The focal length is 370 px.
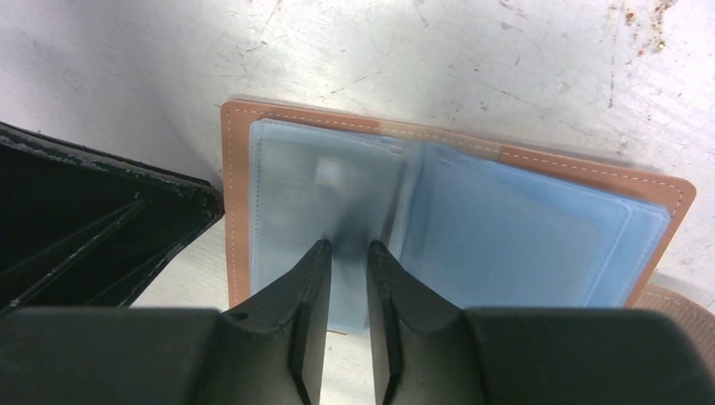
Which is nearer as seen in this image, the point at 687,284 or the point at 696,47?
the point at 696,47

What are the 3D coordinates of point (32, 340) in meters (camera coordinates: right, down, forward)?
(-0.028, 0.012, 0.031)

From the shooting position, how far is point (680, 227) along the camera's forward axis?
134mm

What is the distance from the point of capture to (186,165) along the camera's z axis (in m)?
0.151

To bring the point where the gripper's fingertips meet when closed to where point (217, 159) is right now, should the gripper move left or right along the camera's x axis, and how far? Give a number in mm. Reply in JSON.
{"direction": "left", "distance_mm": 52}

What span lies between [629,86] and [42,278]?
17.9 cm

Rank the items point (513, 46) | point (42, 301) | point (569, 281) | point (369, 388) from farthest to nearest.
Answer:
point (369, 388), point (569, 281), point (513, 46), point (42, 301)

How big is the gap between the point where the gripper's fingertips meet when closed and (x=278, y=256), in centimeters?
3.0

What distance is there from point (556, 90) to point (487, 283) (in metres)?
0.074

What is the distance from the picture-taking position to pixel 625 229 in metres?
0.129

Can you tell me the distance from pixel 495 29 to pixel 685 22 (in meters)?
0.054

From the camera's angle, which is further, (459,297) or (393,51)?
(459,297)

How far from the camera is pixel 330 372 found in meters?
0.194

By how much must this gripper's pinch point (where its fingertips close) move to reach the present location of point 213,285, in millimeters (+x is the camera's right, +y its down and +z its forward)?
(-66, 23, 29)

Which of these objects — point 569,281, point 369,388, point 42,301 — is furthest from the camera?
point 369,388

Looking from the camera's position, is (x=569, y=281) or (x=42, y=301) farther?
(x=569, y=281)

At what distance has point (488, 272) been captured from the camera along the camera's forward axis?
14.1 cm

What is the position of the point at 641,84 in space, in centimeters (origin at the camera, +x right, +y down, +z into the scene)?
(9.2, -3.8, 11.6)

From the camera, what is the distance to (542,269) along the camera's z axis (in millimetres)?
138

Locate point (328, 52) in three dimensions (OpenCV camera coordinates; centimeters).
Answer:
(-0.9, -5.1, 12.5)

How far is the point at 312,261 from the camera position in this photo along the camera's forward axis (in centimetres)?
11.3

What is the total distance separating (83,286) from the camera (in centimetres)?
10.2

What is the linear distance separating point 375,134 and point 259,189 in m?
0.050

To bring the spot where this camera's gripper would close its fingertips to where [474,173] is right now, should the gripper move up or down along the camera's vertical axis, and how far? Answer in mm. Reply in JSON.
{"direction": "up", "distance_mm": 28}

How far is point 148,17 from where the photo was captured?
12.7cm

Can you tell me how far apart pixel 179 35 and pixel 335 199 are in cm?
8.1
